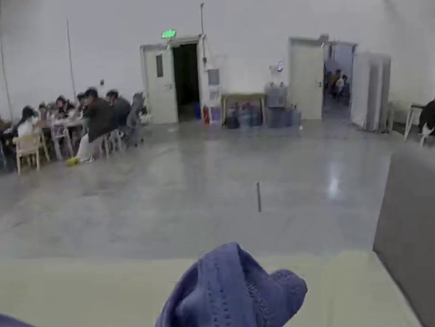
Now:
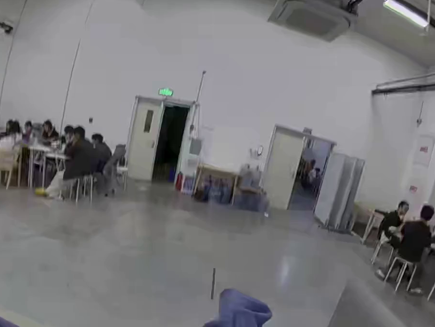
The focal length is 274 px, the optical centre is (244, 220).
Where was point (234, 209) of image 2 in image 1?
[267, 128]
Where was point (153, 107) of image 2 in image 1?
[160, 51]
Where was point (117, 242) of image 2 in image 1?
[155, 183]
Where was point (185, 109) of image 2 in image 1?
[193, 44]
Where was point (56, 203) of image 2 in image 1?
[88, 165]
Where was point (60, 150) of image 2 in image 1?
[79, 117]
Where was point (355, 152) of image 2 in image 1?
[379, 49]
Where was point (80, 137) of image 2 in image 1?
[94, 98]
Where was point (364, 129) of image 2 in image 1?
[383, 26]
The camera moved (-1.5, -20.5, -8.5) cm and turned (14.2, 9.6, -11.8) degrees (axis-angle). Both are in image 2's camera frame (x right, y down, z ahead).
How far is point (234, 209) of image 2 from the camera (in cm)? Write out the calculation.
In image 1: (267, 128)
Lens distortion: small
Without the rotation = (267, 128) rotated by (-14.2, -9.6, 11.8) degrees = (232, 201)
Disparity in y = 201 - 209 = -8 px, too small to triangulate
Estimated depth ~ 611.4 cm
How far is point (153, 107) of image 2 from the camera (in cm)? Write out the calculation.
In image 1: (160, 51)
Lens distortion: too large to triangulate
Estimated depth ~ 616.9 cm
